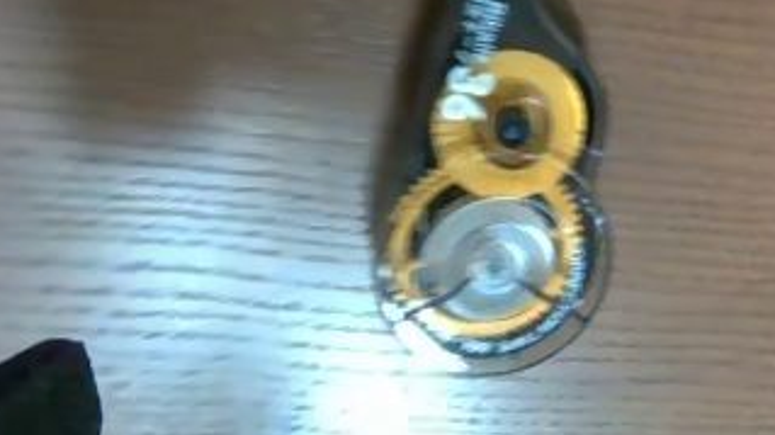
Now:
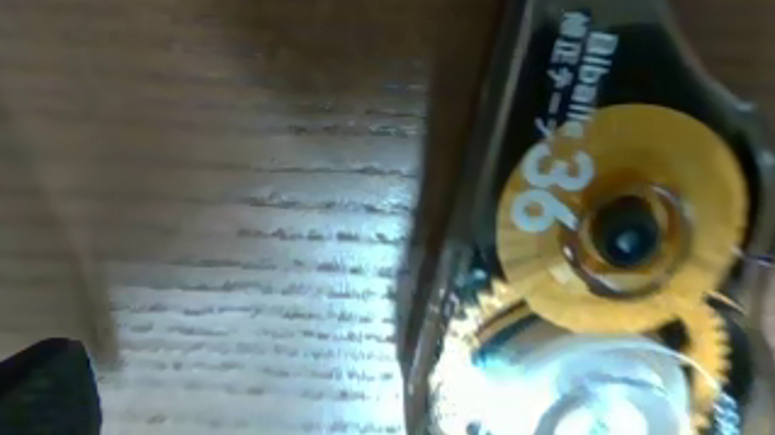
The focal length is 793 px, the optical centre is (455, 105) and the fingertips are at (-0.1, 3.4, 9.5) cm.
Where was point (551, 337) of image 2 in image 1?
[466, 204]
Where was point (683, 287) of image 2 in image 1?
[548, 167]
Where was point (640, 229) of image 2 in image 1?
[519, 126]
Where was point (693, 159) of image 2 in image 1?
[552, 87]
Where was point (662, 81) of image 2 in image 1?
[532, 35]
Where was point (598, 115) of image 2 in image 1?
[495, 53]
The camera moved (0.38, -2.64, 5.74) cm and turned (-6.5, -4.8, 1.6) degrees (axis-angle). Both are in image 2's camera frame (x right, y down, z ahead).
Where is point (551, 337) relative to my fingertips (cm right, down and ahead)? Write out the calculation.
Same point in image 1: (466, 204)
Lens distortion: small
Corrected for the turn = (466, 204) rotated by (6.5, 4.8, -1.6) degrees = (534, 112)
Parallax in y = 112 - 337 = -225 px
Pixels from centre = 112 - 105 = 7 px
Depth = (focal length * move down - pixels from centre * move ahead) / parallax = (793 * (-2.64) - 7 * 5.74) / (-225) = (-2093.52 - 40.18) / (-225) = -2133.7 / (-225) = 9.5 cm
Right of the camera = (x - centre x) * depth / focal length = (551 - 455) * 9.5 / 793 = 1.2 cm
Down from the camera = (y - centre y) * depth / focal length = (337 - 105) * 9.5 / 793 = 2.8 cm
Offset = (right, down, depth) - fingertips = (1.2, 2.8, 9.5) - (-0.1, 3.4, 9.5) = (1.3, -0.6, 0.0) cm
Between the fingers? yes
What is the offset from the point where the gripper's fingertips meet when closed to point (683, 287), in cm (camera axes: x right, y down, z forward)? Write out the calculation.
Same point in image 1: (548, 167)
Lens distortion: small
Corrected for the turn = (548, 167) rotated by (6.5, 4.8, -1.6) degrees = (616, 73)
Parallax in y = 73 - 287 = -214 px
Pixels from centre = 73 - 105 = -32 px
Depth = (focal length * move down - pixels from centre * move ahead) / parallax = (793 * (-2.64) - (-32) * 5.74) / (-214) = (-2093.52 - (-183.68)) / (-214) = -1909.84 / (-214) = 8.9 cm
Right of the camera = (x - centre x) * depth / focal length = (683 - 455) * 8.9 / 793 = 2.6 cm
Down from the camera = (y - centre y) * depth / focal length = (287 - 105) * 8.9 / 793 = 2.0 cm
Offset = (right, down, depth) - fingertips = (2.6, 2.0, 8.9) - (-0.1, 3.4, 9.5) = (2.7, -1.4, -0.6) cm
Between the fingers? maybe
